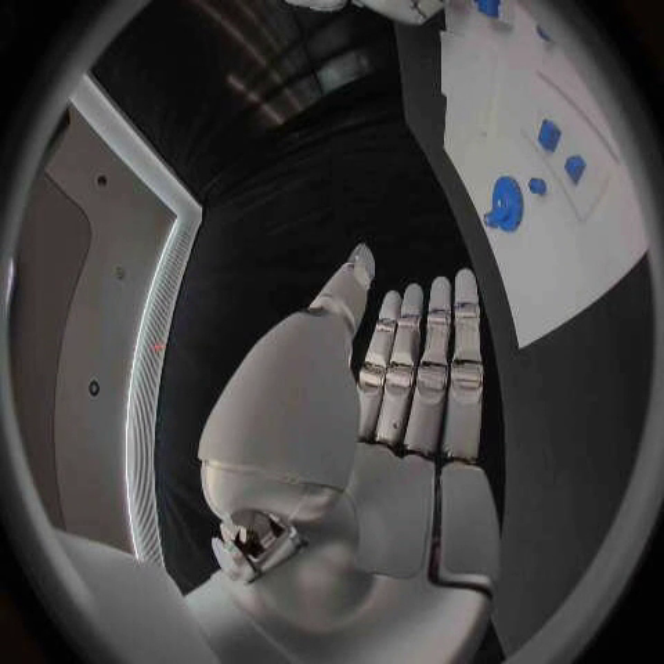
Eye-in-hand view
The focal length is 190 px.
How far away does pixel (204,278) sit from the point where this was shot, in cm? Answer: 100.5
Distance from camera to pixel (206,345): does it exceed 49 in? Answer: No
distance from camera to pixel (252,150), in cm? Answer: 107.8
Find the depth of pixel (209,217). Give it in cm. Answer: 121.8
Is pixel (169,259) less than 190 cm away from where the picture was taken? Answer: Yes
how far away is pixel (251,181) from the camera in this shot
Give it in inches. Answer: 43.7
